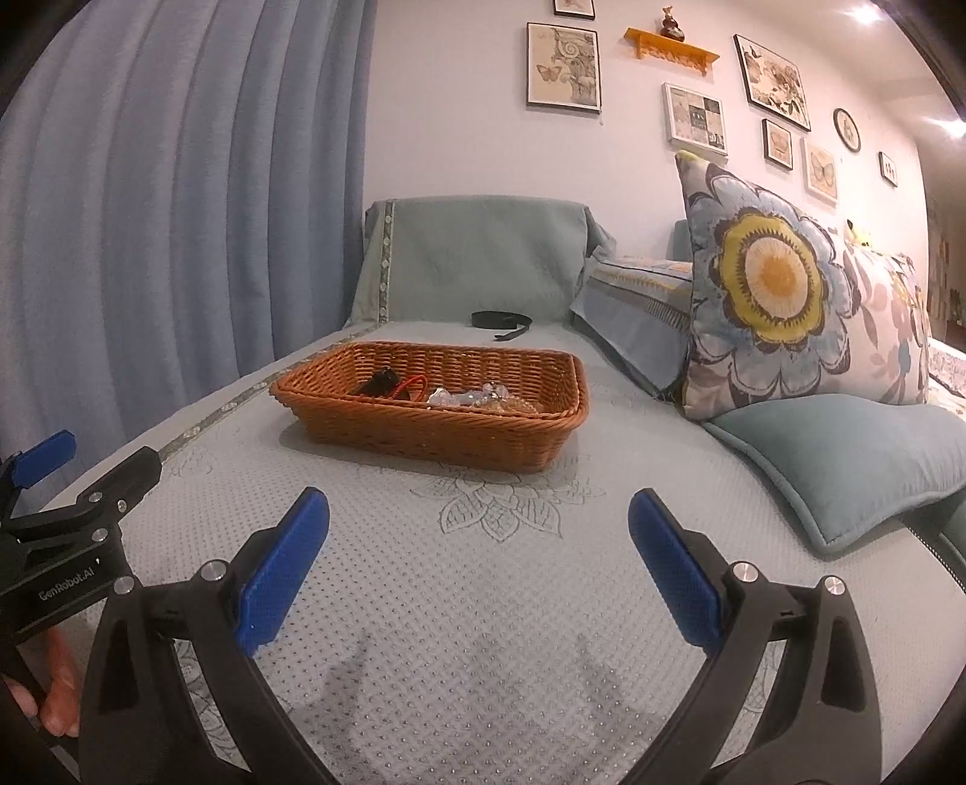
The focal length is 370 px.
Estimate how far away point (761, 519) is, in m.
0.248
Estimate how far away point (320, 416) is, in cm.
31.4
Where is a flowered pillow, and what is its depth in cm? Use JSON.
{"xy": [796, 311], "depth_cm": 33.5}
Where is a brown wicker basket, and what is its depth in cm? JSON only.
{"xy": [505, 442], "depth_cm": 28.3}
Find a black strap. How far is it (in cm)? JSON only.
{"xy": [488, 320], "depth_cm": 110.6}
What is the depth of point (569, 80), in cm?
106.6
